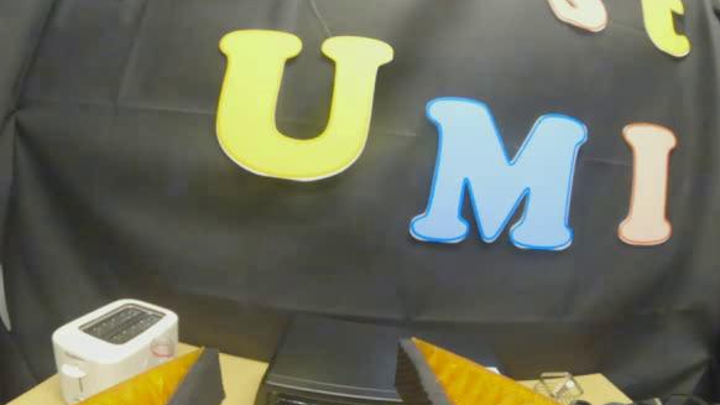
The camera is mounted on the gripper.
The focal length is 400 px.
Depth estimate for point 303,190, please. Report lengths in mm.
757
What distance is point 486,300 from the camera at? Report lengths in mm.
779
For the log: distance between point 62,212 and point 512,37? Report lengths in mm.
1122
